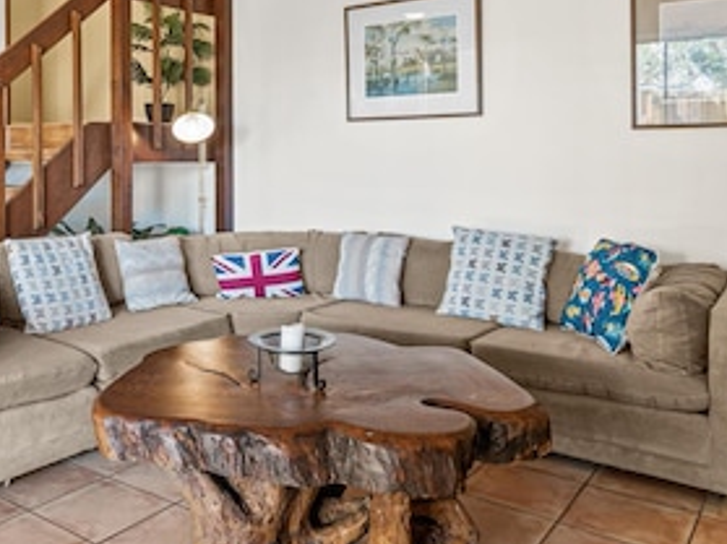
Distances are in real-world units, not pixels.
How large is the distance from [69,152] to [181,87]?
4.12ft

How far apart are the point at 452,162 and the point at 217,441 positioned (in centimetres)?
264

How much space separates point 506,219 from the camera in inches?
161

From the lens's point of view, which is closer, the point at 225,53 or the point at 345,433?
the point at 345,433

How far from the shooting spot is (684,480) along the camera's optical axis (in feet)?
9.76

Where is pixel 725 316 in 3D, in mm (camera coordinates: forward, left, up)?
(2899, -1210, -129)

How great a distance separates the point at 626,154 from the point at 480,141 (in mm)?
708

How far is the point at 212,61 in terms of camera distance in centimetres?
499

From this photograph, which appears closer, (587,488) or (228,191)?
(587,488)

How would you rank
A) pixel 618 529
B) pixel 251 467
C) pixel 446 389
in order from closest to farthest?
1. pixel 251 467
2. pixel 446 389
3. pixel 618 529

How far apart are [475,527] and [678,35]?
2340mm

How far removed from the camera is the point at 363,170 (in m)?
4.49

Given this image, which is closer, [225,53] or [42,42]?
[42,42]

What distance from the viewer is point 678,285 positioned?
3119mm

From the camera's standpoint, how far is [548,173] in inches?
155

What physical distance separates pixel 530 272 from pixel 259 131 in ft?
6.75

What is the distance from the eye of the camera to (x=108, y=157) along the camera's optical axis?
13.8 feet

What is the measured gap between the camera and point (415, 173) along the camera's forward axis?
14.2 ft

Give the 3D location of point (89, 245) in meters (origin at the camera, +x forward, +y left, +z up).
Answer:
(3.56, 1.33, 0.13)

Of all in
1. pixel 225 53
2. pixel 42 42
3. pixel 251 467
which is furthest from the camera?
pixel 225 53

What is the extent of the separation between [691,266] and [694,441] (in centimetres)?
84

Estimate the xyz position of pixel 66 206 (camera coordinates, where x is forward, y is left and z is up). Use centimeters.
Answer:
(398, 163, 35)

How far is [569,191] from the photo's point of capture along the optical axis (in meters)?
3.91
